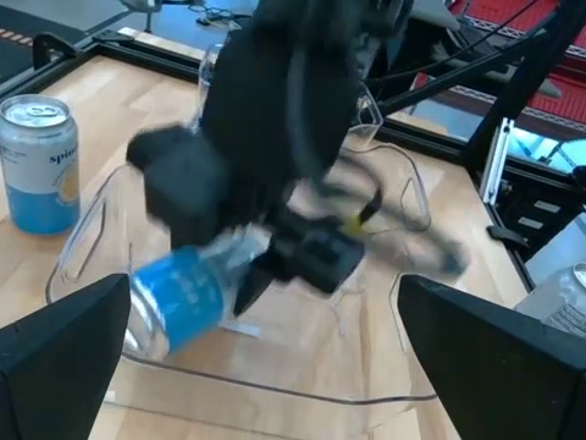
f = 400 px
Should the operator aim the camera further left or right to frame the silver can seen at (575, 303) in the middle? Right
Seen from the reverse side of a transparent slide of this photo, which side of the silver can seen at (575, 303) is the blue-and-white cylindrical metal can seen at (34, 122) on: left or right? Right
